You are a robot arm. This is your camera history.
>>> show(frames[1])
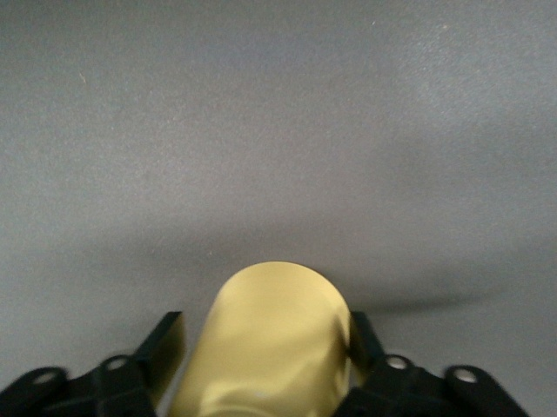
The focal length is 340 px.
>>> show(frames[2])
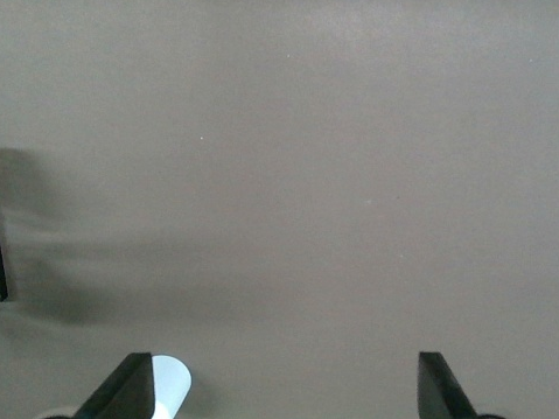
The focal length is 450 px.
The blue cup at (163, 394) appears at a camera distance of 22.1 inches.
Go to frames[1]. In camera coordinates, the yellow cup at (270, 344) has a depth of 4.7 inches.
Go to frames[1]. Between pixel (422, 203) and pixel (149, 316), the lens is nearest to pixel (422, 203).
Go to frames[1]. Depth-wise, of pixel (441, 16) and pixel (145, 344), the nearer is pixel (145, 344).
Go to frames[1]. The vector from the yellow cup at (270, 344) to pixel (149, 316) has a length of 3.9 inches.
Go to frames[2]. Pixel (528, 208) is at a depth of 22.7 inches.
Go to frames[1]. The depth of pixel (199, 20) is 6.2 inches.
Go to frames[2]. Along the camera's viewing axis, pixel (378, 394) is 25.2 inches out.
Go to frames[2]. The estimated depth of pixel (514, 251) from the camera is 23.2 inches.
